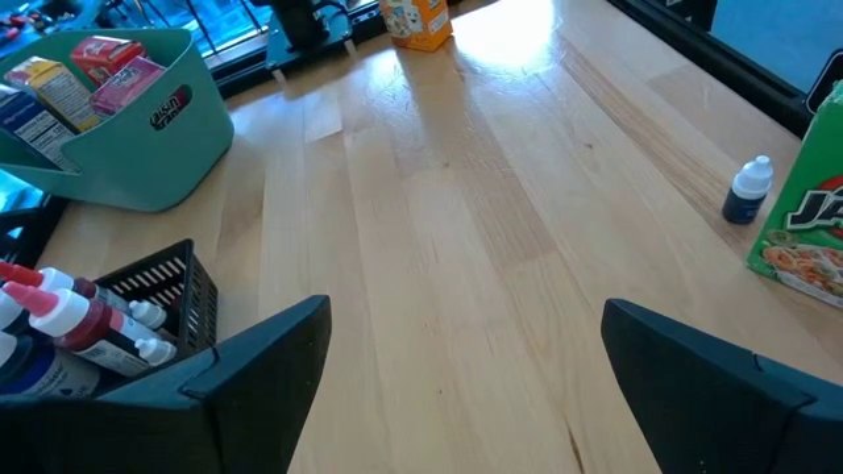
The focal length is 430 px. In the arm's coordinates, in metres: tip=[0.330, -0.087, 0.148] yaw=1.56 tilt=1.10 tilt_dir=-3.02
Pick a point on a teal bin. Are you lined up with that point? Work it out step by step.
Teal bin: at (148, 153)
Spot straight below the gripper: (526, 470)
Error right in the picture ~ -0.315 m
Error up in the picture ~ 0.286 m
Picture right, in the arm's axes = (cos(yaw), sin(yaw)) = (cos(1.56), sin(1.56)) = (0.011, 1.000)
Picture up, in the arm's axes = (-sin(yaw), cos(yaw)) = (-1.000, 0.011)
Move = error right * picture right + error up * picture up = -0.315 * (0.011, 1.000) + 0.286 * (-1.000, 0.011) = (-0.289, -0.312) m
New position = tip + move = (0.330, -0.087) + (-0.289, -0.312) = (0.041, -0.399) m
Length of the move = sqrt((-0.289)**2 + (-0.312)**2) = 0.425 m
Lined up (within 0.02 m)? 0.425 >= 0.02, so no
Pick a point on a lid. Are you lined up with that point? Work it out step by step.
Lid: at (57, 308)
Spot straight below the gripper: (526, 470)
Error right in the picture ~ -0.261 m
Error up in the picture ~ 0.084 m
Picture right, in the arm's axes = (cos(yaw), sin(yaw)) = (cos(1.56), sin(1.56)) = (0.011, 1.000)
Picture up, in the arm's axes = (-sin(yaw), cos(yaw)) = (-1.000, 0.011)
Move = error right * picture right + error up * picture up = -0.261 * (0.011, 1.000) + 0.084 * (-1.000, 0.011) = (-0.087, -0.260) m
New position = tip + move = (0.330, -0.087) + (-0.087, -0.260) = (0.243, -0.347) m
Length of the move = sqrt((-0.087)**2 + (-0.260)**2) = 0.274 m
Lined up (within 0.02 m)? 0.274 >= 0.02, so no
